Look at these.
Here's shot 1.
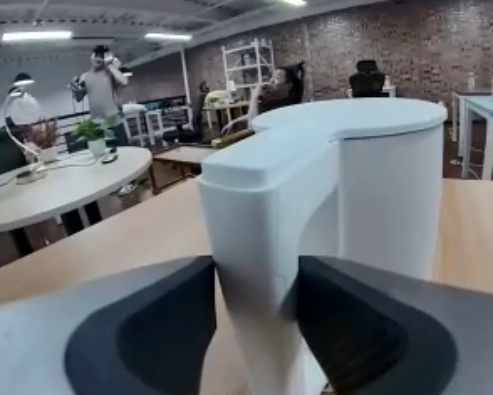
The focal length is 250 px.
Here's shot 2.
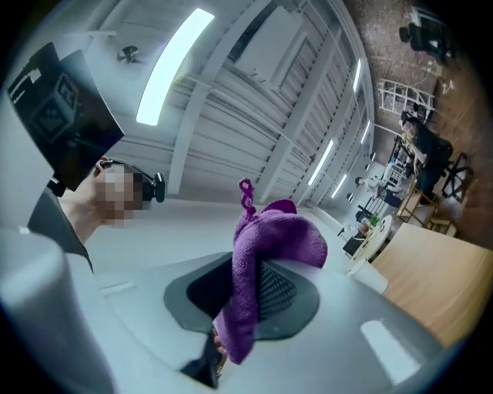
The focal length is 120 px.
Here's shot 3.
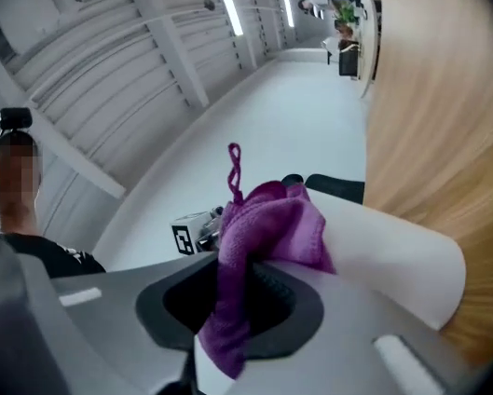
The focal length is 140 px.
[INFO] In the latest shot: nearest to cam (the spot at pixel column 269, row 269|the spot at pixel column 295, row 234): The spot at pixel column 269, row 269.
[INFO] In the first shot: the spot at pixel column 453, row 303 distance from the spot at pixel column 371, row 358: 3.0cm.
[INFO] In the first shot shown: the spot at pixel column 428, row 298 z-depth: 6.2cm.
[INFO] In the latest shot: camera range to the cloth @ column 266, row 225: 10.0cm.
